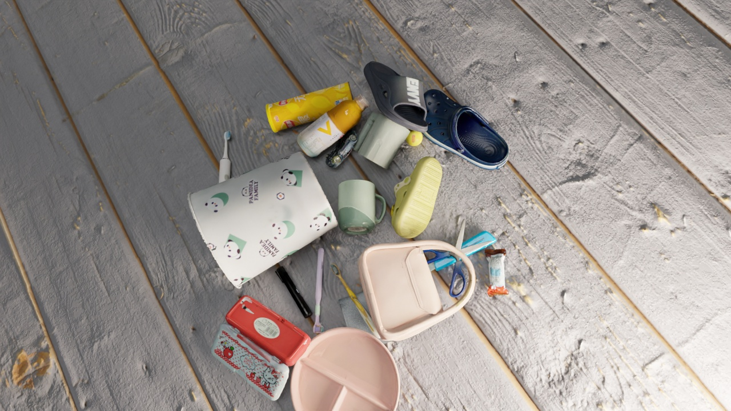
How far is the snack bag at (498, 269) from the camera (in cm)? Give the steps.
Opposite edges: (494, 249), (497, 295)
True size across the line of sight ≈ 9.7 cm
Apparent size = sqrt((497 - 494)^2 + (295 - 249)^2) = 46 px
Focal length ≈ 520 px
Depth = focal length * true size / apparent size = 520 * 9.7 / 46 = 109.7 cm
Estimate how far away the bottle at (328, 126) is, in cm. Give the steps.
Opposite edges: (302, 150), (366, 99)
True size across the line of sight ≈ 19.2 cm
Apparent size = sqrt((366 - 302)^2 + (150 - 99)^2) = 82 px
Depth = focal length * true size / apparent size = 520 * 19.2 / 82 = 121.8 cm
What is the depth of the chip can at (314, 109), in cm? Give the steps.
Opposite edges: (267, 119), (352, 95)
True size across the line of sight ≈ 21.5 cm
Apparent size = sqrt((352 - 267)^2 + (119 - 95)^2) = 88 px
Depth = focal length * true size / apparent size = 520 * 21.5 / 88 = 127.0 cm
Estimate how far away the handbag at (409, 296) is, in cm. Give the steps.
Opposite edges: (360, 281), (475, 281)
True size across the line of sight ≈ 23.7 cm
Apparent size = 475 - 360 = 115 px
Depth = focal length * true size / apparent size = 520 * 23.7 / 115 = 107.2 cm
